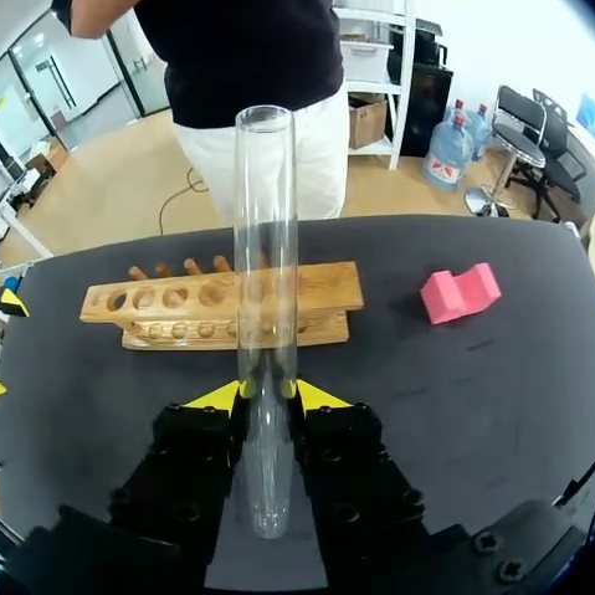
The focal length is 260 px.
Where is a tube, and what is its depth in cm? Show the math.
Pixel: (265, 221)
Edges: (237, 323), (296, 321)
Span in the image = sqrt((296 - 237)**2 + (323 - 321)**2) = 59 px
Actual span ~ 2.2 cm
Depth = focal length * actual span / span in the image = 260 * 2.2 / 59 = 9.7 cm
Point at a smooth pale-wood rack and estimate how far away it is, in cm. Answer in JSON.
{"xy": [169, 312], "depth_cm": 18.3}
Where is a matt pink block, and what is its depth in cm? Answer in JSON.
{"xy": [450, 297], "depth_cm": 20.9}
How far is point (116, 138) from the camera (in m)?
2.326
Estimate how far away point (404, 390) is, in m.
0.212
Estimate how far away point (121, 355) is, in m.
0.259
